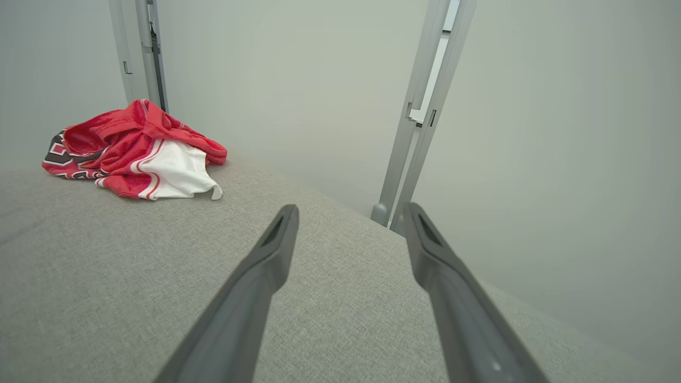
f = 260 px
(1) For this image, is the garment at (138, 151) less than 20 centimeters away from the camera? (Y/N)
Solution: N
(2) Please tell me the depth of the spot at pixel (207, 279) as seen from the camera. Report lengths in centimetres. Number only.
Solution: 23.9
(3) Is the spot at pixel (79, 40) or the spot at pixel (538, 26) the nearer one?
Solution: spot at pixel (538, 26)
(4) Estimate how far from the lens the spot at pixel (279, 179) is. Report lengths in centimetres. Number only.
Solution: 45.5
